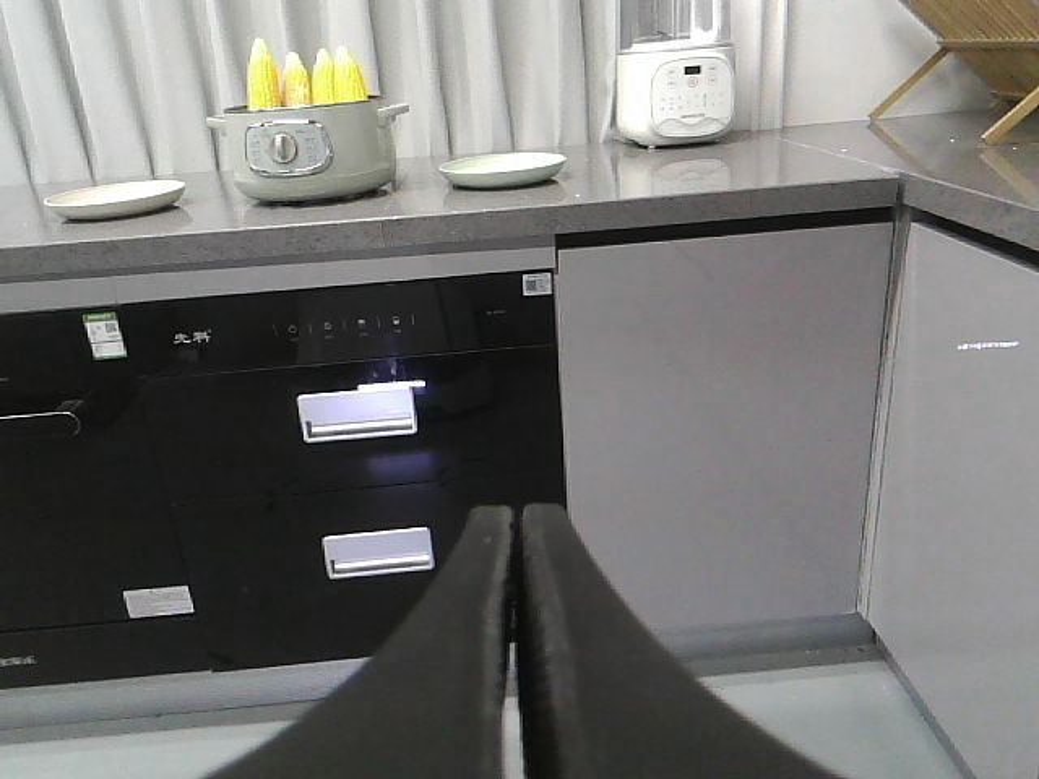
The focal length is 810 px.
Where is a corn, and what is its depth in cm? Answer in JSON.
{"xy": [297, 80], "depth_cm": 127.4}
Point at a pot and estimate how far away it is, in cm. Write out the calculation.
Pixel: (301, 153)
Edge pixels: (230, 156), (394, 145)
Size in pixels = sqrt((394 - 230)^2 + (156 - 145)^2) = 164 px
Physical size ≈ 23.2 cm
Depth = focal length * physical size / size in pixels = 810 * 23.2 / 164 = 114.6 cm
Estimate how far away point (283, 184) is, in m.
1.14
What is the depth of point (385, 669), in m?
0.08
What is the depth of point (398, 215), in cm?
106.9
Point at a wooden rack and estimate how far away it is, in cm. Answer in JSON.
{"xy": [994, 33], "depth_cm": 133.9}
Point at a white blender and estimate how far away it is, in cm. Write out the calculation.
Pixel: (676, 73)
Edge pixels: (617, 73), (732, 73)
Size in pixels = 732 - 617 = 115 px
Physical size ≈ 20.5 cm
Depth = focal length * physical size / size in pixels = 810 * 20.5 / 115 = 144.4 cm
